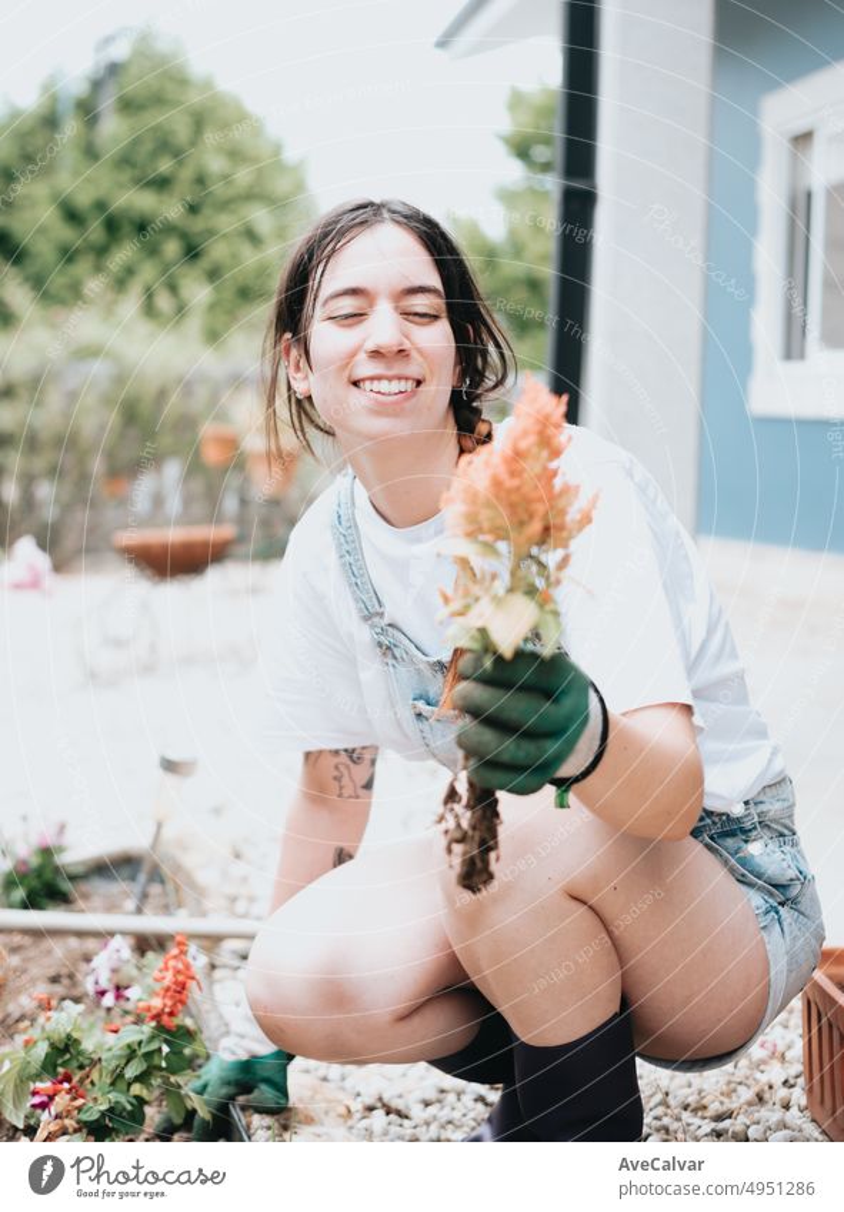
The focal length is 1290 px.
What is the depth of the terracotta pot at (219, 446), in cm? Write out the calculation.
Edges: (218, 424), (218, 468)
True size ≈ 14.8 cm
Size in pixels = 468 - 424 = 44 px
Distance from the camera = focal length * true size / size in pixels = 1290 * 14.8 / 44 = 433.9 cm
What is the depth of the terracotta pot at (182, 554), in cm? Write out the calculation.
Edges: (113, 546), (236, 538)
True size ≈ 35.3 cm
Size in pixels = sqrt((236 - 113)^2 + (546 - 538)^2) = 123 px
Distance from the camera = focal length * true size / size in pixels = 1290 * 35.3 / 123 = 370.2 cm
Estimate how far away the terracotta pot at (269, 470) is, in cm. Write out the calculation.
Edges: (246, 463), (298, 463)
True size ≈ 18.4 cm
Size in pixels = 298 - 246 = 52 px
Distance from the camera = focal length * true size / size in pixels = 1290 * 18.4 / 52 = 456.5 cm
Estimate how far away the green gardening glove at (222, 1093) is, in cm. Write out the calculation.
Edges: (160, 1119), (285, 1111)
True size ≈ 12.2 cm
Size in pixels = sqrt((285 - 160)^2 + (1119 - 1111)^2) = 125 px
Distance from the camera = focal length * true size / size in pixels = 1290 * 12.2 / 125 = 125.9 cm
